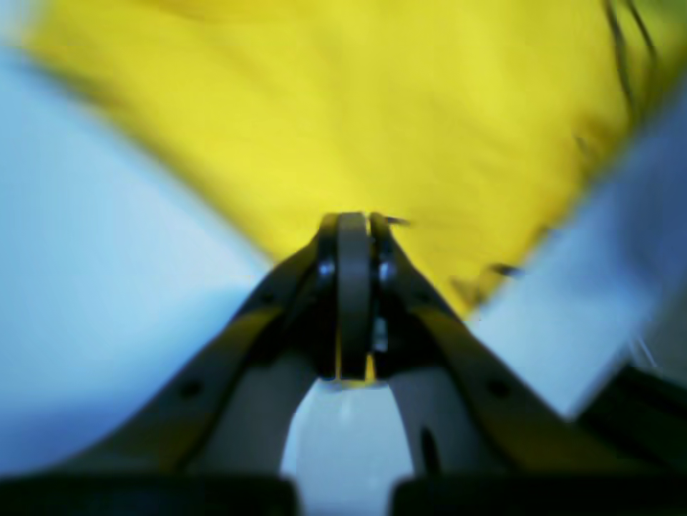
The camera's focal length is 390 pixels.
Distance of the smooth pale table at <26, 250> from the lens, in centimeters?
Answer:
Somewhere near 18.6 centimeters.
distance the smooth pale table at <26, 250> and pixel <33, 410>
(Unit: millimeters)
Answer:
Straight line: 78 millimeters.
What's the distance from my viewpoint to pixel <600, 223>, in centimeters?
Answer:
The camera is 17.4 centimeters from pixel <600, 223>.
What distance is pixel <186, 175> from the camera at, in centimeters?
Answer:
Maybe 18.0 centimeters.
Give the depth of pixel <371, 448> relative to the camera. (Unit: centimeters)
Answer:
Around 18.1 centimeters.
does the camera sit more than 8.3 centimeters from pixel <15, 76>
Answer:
yep
